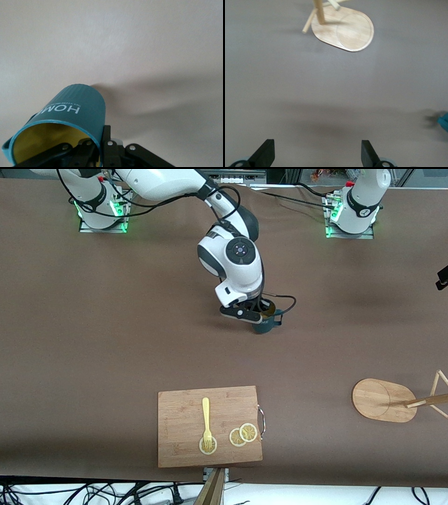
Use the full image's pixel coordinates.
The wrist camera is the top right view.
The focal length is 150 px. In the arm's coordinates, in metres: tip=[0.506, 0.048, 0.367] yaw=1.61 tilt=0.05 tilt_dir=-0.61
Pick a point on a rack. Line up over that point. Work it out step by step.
Rack: at (351, 30)
Going straight down, the gripper lands at: (328, 90)
Offset right in the picture ≈ 0.084 m
Offset up in the picture ≈ 0.210 m
Picture right, in the arm's axes = (cos(yaw), sin(yaw)) = (cos(1.61), sin(1.61)) = (-0.039, 0.999)
Picture up, in the arm's axes = (-sin(yaw), cos(yaw)) = (-0.999, -0.039)
Move = offset right × picture right + offset up × picture up = 0.084 × (-0.039, 0.999) + 0.210 × (-0.999, -0.039) = (-0.213, 0.076) m
New position = tip + move = (0.506, 0.048) + (-0.213, 0.076) = (0.293, 0.124) m
Distance to move = √((-0.213)² + 0.076²) = 0.226 m
Lined up already (within 0.02 m)? 0.226 ≥ 0.02, so no
